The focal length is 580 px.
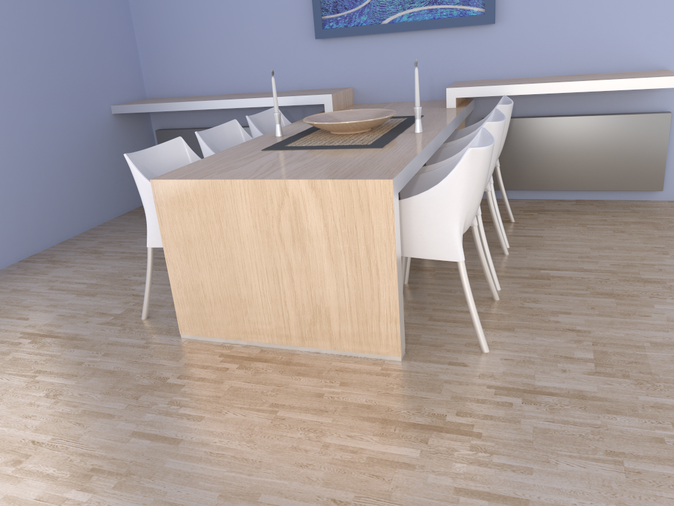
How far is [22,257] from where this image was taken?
12.5 feet

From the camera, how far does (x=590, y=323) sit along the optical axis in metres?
2.42

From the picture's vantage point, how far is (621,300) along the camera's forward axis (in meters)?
2.59

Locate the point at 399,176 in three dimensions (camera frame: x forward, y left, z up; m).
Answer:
(2.10, -0.23, 0.28)

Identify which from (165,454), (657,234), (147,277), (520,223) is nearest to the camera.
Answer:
(165,454)

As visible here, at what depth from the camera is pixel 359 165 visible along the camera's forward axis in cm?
227

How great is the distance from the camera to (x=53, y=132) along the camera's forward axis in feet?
13.2

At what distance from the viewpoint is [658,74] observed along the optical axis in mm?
3380

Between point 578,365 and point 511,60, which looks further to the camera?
point 511,60

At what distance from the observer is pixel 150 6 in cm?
462

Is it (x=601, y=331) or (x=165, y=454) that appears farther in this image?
(x=601, y=331)

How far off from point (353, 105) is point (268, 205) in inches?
89.1

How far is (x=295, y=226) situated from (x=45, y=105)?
267 centimetres

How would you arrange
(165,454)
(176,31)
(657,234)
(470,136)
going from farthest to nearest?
(176,31) > (657,234) > (470,136) > (165,454)

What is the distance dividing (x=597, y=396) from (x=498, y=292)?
0.87 m

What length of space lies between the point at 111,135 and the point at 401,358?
131 inches

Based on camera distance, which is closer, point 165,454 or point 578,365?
point 165,454

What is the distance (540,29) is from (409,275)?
6.45 feet

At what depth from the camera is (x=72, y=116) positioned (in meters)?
4.16

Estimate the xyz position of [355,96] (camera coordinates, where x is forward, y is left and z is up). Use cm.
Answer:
(433, -14, 116)

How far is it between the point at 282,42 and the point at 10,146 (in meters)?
2.00

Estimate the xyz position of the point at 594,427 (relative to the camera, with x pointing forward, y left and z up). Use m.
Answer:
(1.80, -0.80, -0.54)

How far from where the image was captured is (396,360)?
2263 mm
